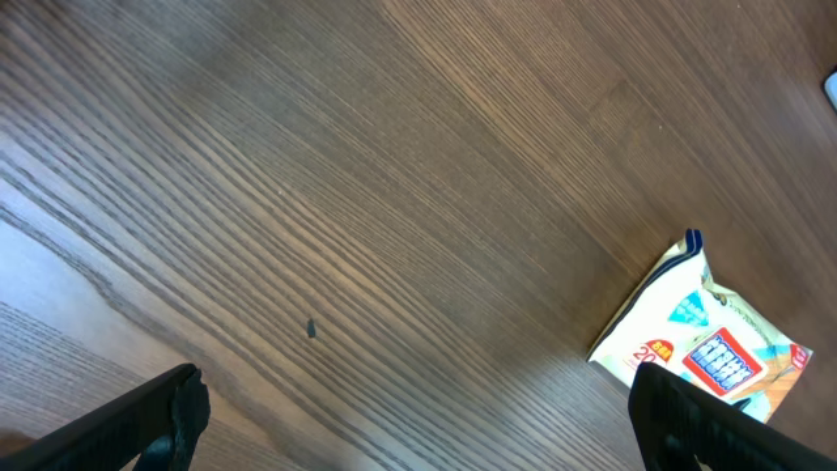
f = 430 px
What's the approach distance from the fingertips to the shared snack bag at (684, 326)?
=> 20.4 centimeters
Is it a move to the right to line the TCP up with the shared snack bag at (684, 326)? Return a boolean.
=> true
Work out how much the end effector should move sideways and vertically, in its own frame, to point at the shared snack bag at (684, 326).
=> right by 21.5 centimeters; down by 14.3 centimeters
